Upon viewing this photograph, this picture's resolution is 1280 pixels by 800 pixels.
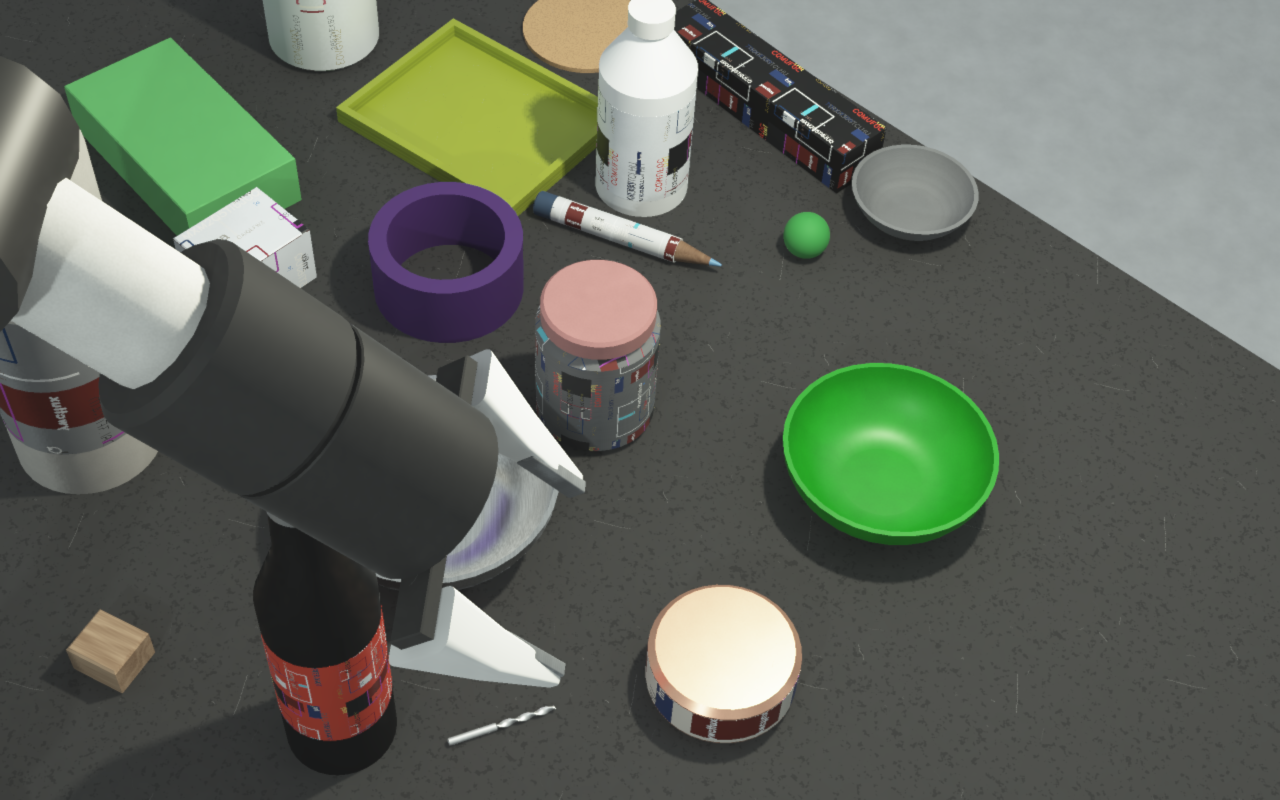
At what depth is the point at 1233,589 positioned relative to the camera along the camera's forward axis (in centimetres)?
102.8

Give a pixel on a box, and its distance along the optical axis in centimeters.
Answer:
[777, 96], 122.5 centimeters

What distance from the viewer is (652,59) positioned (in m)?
1.11

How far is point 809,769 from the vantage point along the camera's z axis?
94.3 centimetres

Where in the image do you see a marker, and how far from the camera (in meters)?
[618,230], 1.169 meters

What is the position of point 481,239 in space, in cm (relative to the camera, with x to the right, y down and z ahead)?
(-10.6, -10.8, 116.2)

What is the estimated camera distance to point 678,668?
93.9 centimetres

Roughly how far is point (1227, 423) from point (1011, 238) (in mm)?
197

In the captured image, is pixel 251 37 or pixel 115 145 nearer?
pixel 115 145

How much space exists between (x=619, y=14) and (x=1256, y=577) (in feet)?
2.06

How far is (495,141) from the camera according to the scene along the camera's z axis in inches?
48.62

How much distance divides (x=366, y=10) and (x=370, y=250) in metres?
0.24

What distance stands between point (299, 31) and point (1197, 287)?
156.5 cm

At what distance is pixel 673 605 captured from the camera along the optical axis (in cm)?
96.3

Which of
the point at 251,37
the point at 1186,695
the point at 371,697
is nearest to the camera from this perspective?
the point at 371,697

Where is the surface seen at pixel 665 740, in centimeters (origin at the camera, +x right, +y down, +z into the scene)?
(1.4, 18.7, 95.0)

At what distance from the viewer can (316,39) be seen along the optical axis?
1.25m

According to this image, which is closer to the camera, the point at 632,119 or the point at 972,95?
the point at 632,119

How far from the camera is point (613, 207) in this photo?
1.20 meters
